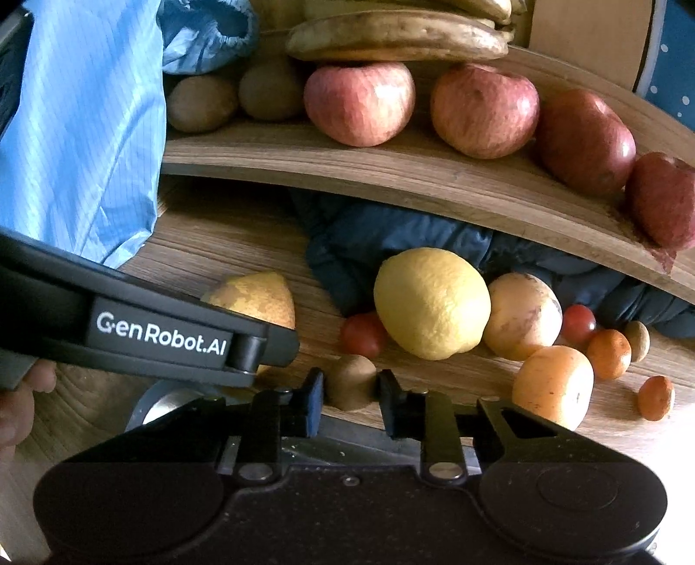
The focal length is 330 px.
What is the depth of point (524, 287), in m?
0.153
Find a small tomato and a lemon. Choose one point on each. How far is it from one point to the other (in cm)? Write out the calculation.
Small tomato: pixel (362, 334), depth: about 16.8 cm
Lemon: pixel (431, 301), depth: about 14.6 cm
Gap in the image plane: about 3.5 cm
Depth gap = 16.8 - 14.6 = 2.2 cm
Distance = sqrt(gap in the image plane^2 + depth gap^2) = sqrt(3.5^2 + 2.2^2) = 4.1 cm
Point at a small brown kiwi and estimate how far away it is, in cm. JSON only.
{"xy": [351, 380], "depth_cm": 13.4}
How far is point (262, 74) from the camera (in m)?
0.181
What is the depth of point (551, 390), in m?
0.124
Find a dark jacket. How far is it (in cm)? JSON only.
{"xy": [352, 243], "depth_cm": 18.6}
